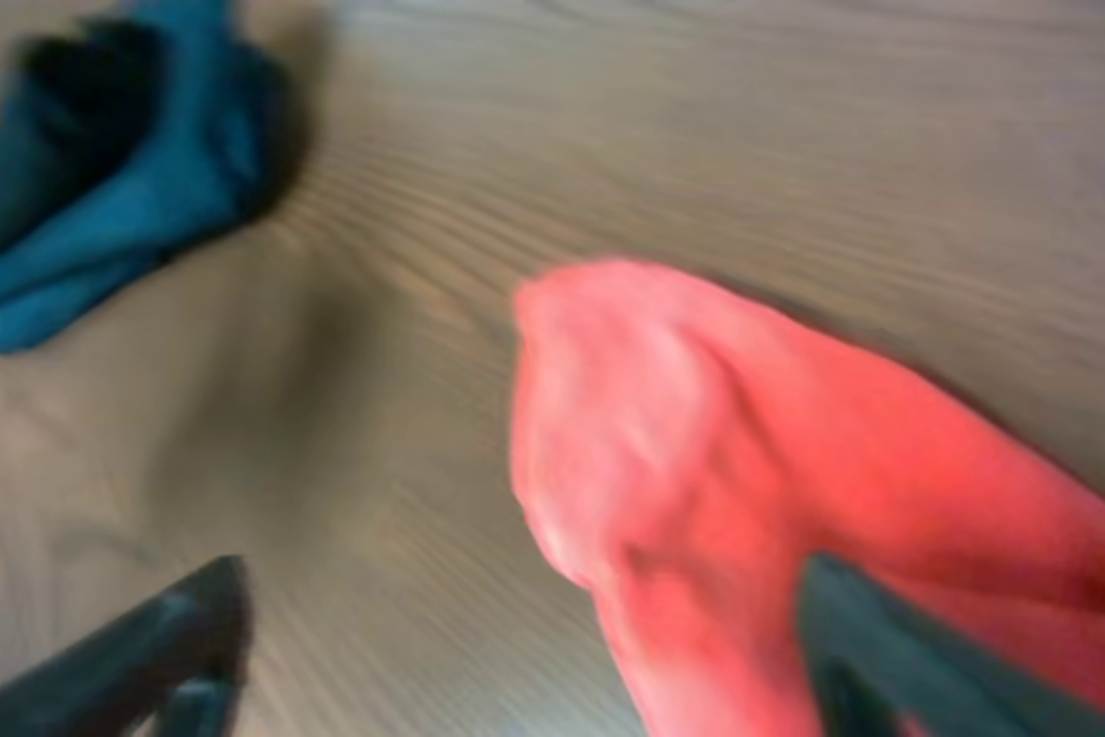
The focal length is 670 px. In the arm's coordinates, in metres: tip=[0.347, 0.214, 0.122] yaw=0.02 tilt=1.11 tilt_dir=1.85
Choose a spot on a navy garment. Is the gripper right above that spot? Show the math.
Navy garment: at (185, 187)
Going straight down, the gripper lands at: (722, 718)
Gap right in the image ≈ -0.285 m
Gap up in the image ≈ 0.322 m
Image right, in the arm's axes = (cos(yaw), sin(yaw)) = (cos(0.02), sin(0.02)) = (1.000, 0.020)
Image up, in the arm's axes = (-sin(yaw), cos(yaw)) = (-0.020, 1.000)
Move = gap right · image right + gap up · image up = -0.285 · (1.000, 0.020) + 0.322 · (-0.020, 1.000) = (-0.291, 0.316) m
New position = tip + move = (0.347, 0.214) + (-0.291, 0.316) = (0.056, 0.530) m
Length of the move = √((-0.291)² + 0.316²) = 0.430 m
Lined up (within 0.02 m)? 0.430 ≥ 0.02, so no
